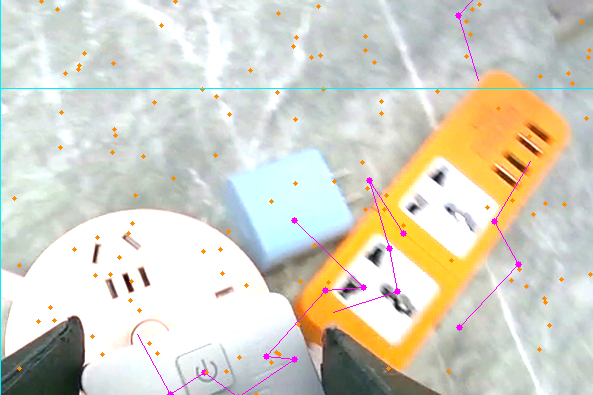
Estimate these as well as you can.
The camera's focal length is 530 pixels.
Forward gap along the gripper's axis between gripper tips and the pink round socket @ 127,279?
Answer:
41 millimetres
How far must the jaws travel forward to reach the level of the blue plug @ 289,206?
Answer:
82 millimetres
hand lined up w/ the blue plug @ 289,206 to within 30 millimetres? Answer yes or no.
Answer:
no
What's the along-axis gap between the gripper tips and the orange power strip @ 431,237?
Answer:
73 millimetres
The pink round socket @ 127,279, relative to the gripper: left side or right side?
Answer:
left
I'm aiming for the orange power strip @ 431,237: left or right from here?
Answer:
right
